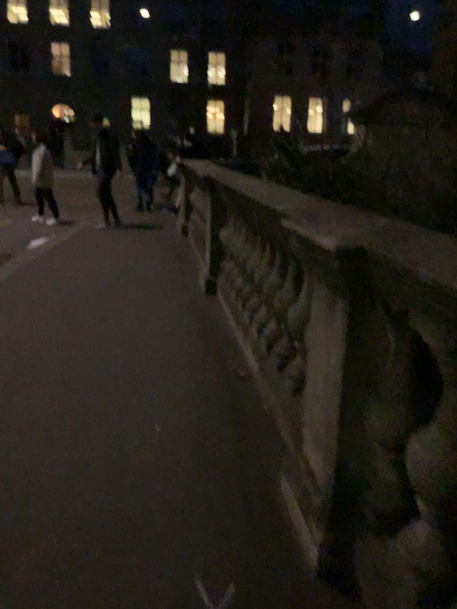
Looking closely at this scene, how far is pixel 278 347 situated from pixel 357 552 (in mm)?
1212

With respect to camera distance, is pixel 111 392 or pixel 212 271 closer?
pixel 111 392

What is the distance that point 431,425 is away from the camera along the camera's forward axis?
1.26m

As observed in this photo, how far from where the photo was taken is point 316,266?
5.02 ft

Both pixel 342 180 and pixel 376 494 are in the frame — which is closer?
pixel 376 494

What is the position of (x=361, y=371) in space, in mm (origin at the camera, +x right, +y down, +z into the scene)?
(387, 211, 1471)

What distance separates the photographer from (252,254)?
11.2 feet

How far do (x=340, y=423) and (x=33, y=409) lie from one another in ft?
5.78

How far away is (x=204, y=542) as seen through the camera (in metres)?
1.75

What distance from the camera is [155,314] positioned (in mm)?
4113

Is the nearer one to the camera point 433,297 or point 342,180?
point 433,297

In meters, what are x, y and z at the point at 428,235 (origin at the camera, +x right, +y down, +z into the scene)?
(0.53, -0.17, 1.36)

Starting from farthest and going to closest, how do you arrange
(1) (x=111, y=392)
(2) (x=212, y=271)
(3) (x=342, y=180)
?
(2) (x=212, y=271) → (3) (x=342, y=180) → (1) (x=111, y=392)

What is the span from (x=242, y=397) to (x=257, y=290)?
720mm

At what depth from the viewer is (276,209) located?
225 cm

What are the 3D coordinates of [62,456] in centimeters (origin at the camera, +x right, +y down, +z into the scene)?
(-72, 69, 223)

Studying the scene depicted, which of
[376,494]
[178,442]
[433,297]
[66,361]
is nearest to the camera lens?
[433,297]

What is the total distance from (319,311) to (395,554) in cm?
81

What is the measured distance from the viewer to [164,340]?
3580 millimetres

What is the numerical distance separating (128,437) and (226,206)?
2.24 meters

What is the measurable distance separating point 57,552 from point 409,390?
125 cm

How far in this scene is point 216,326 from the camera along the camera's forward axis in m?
3.87

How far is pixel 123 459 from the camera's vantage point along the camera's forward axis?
7.27ft
